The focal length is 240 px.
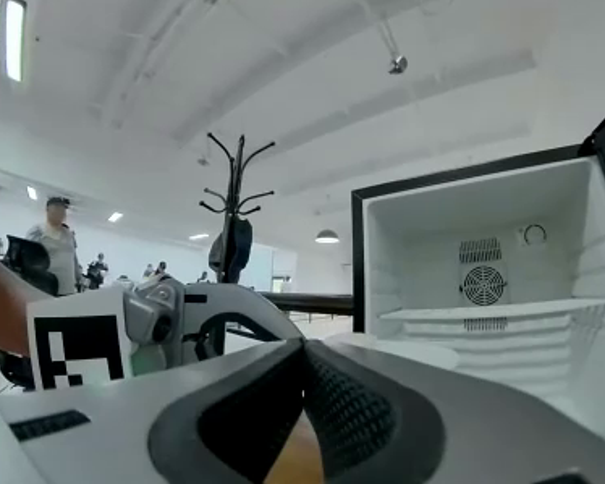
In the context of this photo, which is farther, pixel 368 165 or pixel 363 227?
pixel 368 165

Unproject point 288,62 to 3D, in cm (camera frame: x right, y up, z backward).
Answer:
(-17.5, 227.8, -262.9)

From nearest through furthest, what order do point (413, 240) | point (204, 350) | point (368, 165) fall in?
point (204, 350) < point (413, 240) < point (368, 165)

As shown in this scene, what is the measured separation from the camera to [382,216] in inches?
19.00

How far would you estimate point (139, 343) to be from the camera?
14.1 centimetres

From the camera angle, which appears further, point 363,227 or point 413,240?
point 413,240

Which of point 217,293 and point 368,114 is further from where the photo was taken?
point 368,114

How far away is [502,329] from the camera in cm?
44.3

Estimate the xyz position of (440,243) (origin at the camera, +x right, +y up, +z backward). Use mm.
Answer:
(338, -9, -555)

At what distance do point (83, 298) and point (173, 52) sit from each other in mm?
3607

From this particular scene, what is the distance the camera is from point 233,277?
1.081 m

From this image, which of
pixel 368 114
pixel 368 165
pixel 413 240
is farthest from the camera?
pixel 368 165

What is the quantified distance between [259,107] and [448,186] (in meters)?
3.669

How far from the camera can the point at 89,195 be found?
3.817 meters

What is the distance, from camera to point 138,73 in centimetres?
246.3

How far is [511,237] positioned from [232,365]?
0.627 meters

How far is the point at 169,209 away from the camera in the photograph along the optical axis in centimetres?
489.2

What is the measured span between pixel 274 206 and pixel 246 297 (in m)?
5.341

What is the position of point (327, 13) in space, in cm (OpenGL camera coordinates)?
(28.3, 248.2, -201.3)

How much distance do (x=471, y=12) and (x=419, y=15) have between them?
630 mm

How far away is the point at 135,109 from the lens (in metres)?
3.129

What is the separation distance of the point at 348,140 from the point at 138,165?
399.1 centimetres

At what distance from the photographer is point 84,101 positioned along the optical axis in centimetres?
274.5
